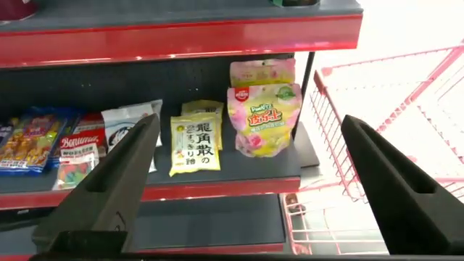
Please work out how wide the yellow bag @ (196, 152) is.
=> about 0.118 m
